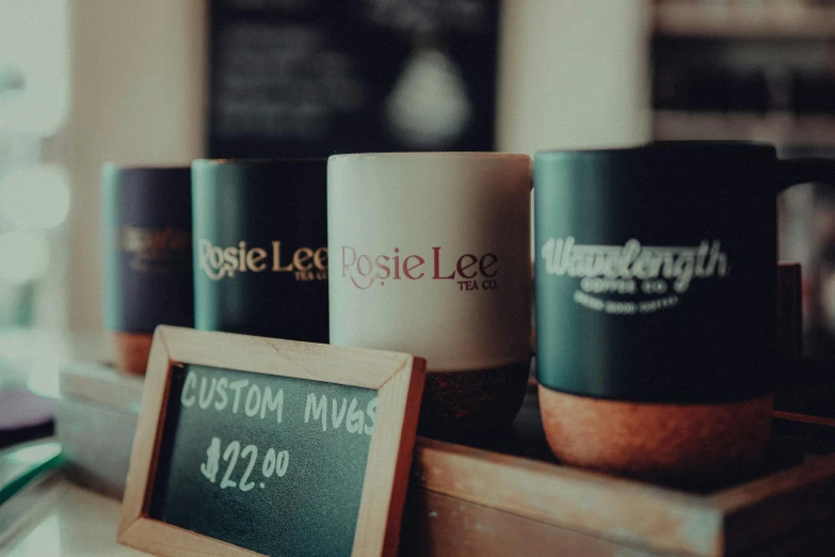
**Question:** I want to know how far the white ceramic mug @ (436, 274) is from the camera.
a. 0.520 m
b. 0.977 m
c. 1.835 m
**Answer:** a.

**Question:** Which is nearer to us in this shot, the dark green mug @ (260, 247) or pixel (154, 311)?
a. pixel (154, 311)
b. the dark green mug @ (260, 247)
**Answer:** b.

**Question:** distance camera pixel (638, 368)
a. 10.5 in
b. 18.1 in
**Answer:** b.

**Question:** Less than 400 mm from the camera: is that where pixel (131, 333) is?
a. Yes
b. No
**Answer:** b.

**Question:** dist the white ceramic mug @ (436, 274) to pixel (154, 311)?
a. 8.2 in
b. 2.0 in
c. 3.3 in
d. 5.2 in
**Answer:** a.

